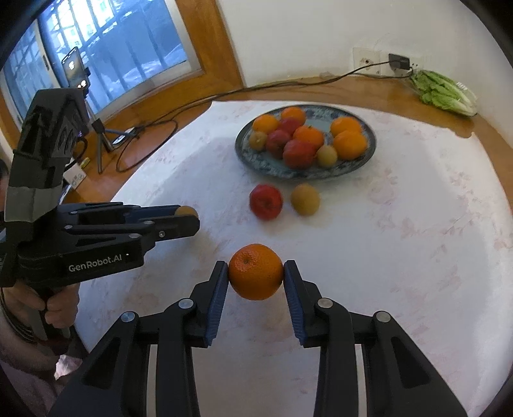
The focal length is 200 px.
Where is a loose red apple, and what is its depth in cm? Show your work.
Pixel: (266, 201)
Opposite edges: (266, 184), (266, 220)
Size in the image = 220 - 184 = 36 px
Physical size ~ 3.1 cm
Depth = focal length * physical size / size in the image = 200 * 3.1 / 36 = 17.2 cm
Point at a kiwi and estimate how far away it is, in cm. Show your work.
Pixel: (305, 199)
Opposite edges: (294, 188), (316, 211)
Size in the image = sqrt((316 - 294)**2 + (211 - 188)**2) = 32 px
Physical size ~ 2.8 cm
Depth = focal length * physical size / size in the image = 200 * 2.8 / 32 = 17.5 cm
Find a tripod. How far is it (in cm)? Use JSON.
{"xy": [99, 128], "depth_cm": 38.7}
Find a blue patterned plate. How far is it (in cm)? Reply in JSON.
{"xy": [370, 151], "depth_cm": 18.2}
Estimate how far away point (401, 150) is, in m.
0.195
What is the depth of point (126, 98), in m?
0.549
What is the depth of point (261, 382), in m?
0.102
